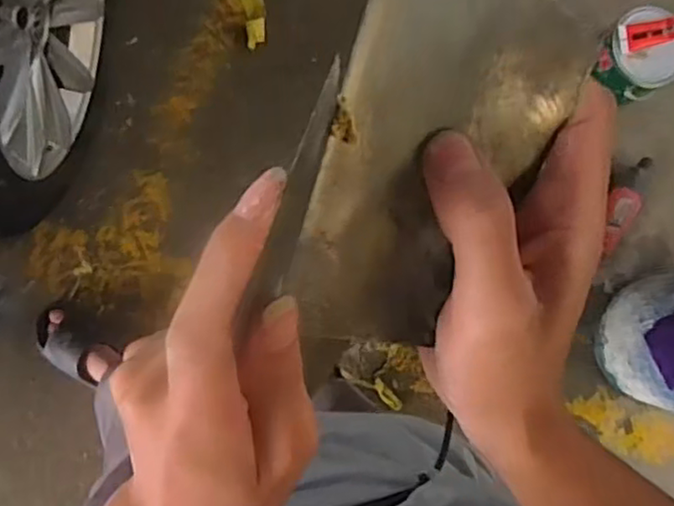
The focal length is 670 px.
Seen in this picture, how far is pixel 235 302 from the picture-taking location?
163mm

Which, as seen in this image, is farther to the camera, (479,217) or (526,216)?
(526,216)

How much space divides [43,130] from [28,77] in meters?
0.094

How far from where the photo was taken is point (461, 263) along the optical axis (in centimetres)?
20.3

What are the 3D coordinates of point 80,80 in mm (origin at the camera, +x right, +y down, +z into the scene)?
(-464, -309, 1218)

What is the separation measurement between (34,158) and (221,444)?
1.003 metres

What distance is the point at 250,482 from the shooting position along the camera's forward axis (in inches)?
8.12

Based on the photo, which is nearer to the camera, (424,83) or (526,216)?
(424,83)

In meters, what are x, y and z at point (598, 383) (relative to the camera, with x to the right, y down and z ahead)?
(0.561, 0.285, 1.436)

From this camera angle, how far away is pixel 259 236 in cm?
16.5

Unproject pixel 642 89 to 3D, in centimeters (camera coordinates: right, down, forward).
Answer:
(60.5, -31.9, 135.7)

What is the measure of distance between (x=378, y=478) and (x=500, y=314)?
0.987 ft

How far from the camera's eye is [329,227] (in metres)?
0.208

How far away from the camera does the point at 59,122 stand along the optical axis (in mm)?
1140

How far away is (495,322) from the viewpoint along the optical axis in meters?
0.203

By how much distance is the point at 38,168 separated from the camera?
1.071 m

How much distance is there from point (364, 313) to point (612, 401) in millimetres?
1379

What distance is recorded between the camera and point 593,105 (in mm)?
212

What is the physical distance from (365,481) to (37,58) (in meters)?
0.881

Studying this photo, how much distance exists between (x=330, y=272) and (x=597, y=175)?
0.295 ft
